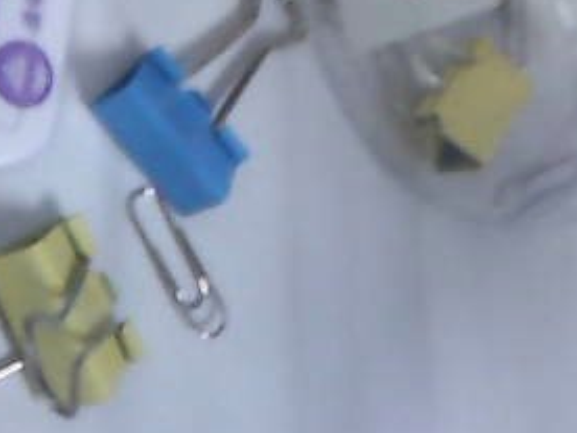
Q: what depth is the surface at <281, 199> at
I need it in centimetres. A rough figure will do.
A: Estimated at 18 cm.
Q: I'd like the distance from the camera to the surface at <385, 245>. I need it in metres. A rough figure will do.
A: 0.19 m.
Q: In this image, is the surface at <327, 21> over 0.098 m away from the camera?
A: Yes.
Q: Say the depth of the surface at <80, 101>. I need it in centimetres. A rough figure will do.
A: I'd say 15 cm.
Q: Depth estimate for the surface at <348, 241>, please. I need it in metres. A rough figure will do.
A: About 0.19 m.
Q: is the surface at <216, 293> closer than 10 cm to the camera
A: No.
